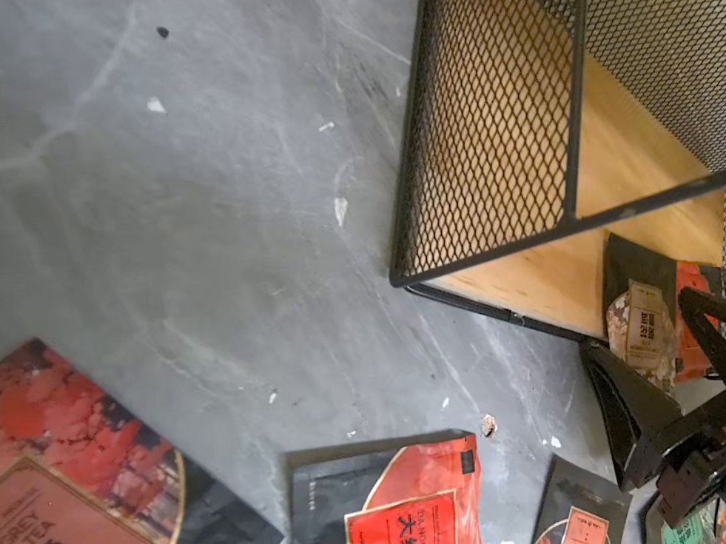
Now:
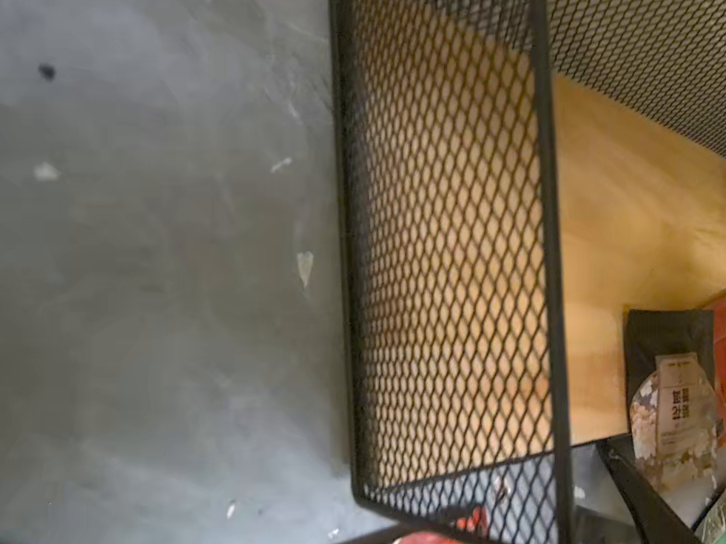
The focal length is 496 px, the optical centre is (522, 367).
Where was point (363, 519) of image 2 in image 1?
[375, 427]
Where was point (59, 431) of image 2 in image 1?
[150, 307]
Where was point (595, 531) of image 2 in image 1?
[569, 477]
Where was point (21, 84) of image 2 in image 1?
[144, 38]
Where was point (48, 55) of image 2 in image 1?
[164, 20]
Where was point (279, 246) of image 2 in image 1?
[321, 190]
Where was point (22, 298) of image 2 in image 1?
[132, 199]
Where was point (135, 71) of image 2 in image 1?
[224, 40]
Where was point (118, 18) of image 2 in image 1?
[215, 0]
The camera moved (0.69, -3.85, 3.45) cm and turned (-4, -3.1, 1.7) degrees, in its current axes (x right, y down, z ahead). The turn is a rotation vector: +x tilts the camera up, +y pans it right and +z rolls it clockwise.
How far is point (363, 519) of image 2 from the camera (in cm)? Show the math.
Same point in image 1: (375, 427)
Lens distortion: small, but non-square pixels can throw off triangulation
Depth ≈ 16.9 cm
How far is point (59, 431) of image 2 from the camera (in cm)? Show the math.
Same point in image 1: (150, 307)
Lens distortion: small
Corrected for the turn = (150, 307) rotated by (4, 3.1, -1.7) degrees = (185, 285)
Parallax in y = 285 - 431 = -146 px
Pixels from centre = 285 - 367 = -82 px
Depth = (focal length × move down - pixels from centre × move ahead) / parallax = (496 × (-3.85) - (-82) × 3.45) / (-146) = (-1909.6 - (-282.9)) / (-146) = -1626.7 / (-146) = 11.1 cm
